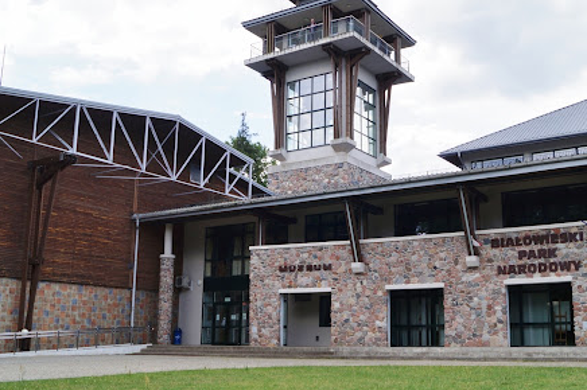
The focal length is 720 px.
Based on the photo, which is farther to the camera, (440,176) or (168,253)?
(168,253)

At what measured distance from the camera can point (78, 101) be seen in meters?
26.4

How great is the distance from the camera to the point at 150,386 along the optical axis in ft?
43.2

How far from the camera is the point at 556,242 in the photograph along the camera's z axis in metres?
21.1

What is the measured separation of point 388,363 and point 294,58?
20.4 metres

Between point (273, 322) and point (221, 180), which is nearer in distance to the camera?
point (273, 322)

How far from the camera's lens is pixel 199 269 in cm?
3218

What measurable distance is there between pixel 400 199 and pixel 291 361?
26.0 ft

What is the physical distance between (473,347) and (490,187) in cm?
570

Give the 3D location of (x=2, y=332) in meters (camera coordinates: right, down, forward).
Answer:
(-10.19, 4.83, 25.80)

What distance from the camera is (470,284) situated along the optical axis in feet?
73.7

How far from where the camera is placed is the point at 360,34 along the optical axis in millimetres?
34350

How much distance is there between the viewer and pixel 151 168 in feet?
106

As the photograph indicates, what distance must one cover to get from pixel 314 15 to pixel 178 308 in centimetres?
1547

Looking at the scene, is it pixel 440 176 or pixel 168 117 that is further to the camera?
pixel 168 117

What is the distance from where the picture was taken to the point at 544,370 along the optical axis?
564 inches

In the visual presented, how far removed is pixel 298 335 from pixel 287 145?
10.7 m

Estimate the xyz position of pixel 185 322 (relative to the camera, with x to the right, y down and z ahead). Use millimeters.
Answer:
(-4776, 5623, 32183)

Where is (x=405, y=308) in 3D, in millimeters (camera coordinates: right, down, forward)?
(3945, 3989, 25168)

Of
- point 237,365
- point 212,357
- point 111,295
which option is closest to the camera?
point 237,365

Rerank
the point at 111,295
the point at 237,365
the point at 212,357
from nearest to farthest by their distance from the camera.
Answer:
1. the point at 237,365
2. the point at 212,357
3. the point at 111,295

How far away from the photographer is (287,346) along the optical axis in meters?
27.2

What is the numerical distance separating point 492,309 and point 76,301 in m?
15.9
